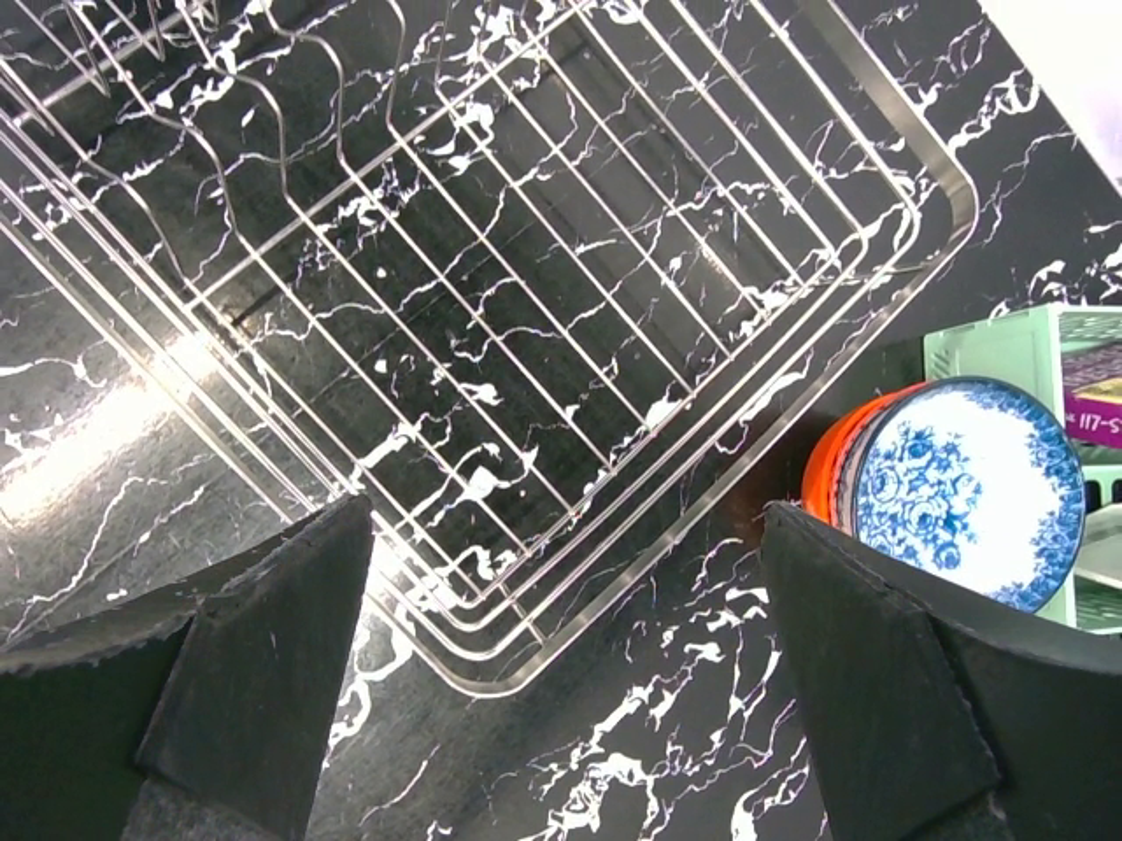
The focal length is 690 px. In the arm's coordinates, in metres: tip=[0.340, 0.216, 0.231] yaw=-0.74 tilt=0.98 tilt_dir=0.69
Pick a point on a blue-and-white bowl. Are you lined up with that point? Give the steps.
Blue-and-white bowl: at (965, 477)
Going straight down, the gripper lands at: (479, 503)
Offset right in the picture: about 0.246 m
Offset up in the picture: about 0.011 m
Picture right, in the arm's axes = (cos(yaw), sin(yaw)) = (cos(-0.74), sin(-0.74)) = (0.738, -0.674)
Picture up, in the arm's axes = (-sin(yaw), cos(yaw)) = (0.674, 0.738)
Move = offset right * picture right + offset up * picture up = 0.246 * (0.738, -0.674) + 0.011 * (0.674, 0.738) = (0.189, -0.158) m
New position = tip + move = (0.340, 0.216) + (0.189, -0.158) = (0.529, 0.058) m
Distance to move = sqrt(0.189^2 + (-0.158)^2) = 0.246 m
Lined up (within 0.02 m)? 0.246 >= 0.02, so no
